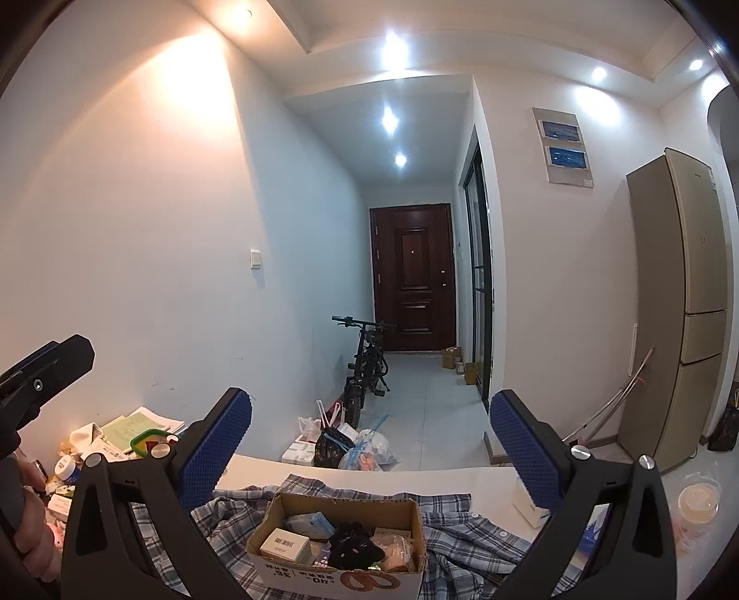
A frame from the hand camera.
camera-to-white bench at [370, 476] distance (centimeters): 52.2
the barcode at [285, 546] or the pale blue packet at [314, 524] in front: barcode
farther one between the black bicycle at [365, 365] and the crumpled blue-and-white plaid shirt at [462, 526]: black bicycle
measured depth of the dark wooden door at [414, 277] (centimeters): 408.8
dist the open brown cardboard box at [342, 508] to the black bicycle at [365, 365] (centimeters): 200.1
the open brown cardboard box at [342, 508] z-depth (centimeters): 33.5
farther from lens, the pale tiled floor at [430, 416] or the spot at pixel [180, 284]: pale tiled floor at [430, 416]
